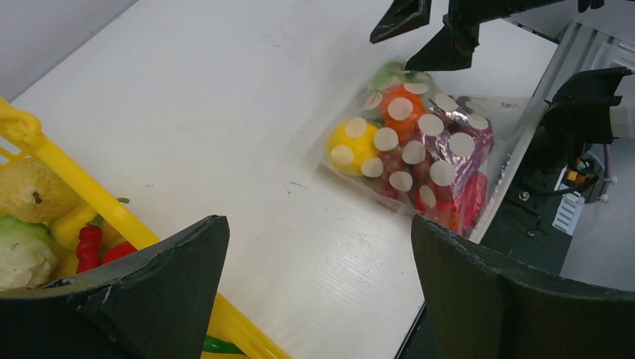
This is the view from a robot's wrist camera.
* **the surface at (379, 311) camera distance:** 16.2 inches
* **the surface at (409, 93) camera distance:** 16.1 inches
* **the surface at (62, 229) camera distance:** 14.8 inches
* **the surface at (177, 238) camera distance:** 4.4 inches
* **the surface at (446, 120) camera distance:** 15.4 inches
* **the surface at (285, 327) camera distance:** 15.9 inches
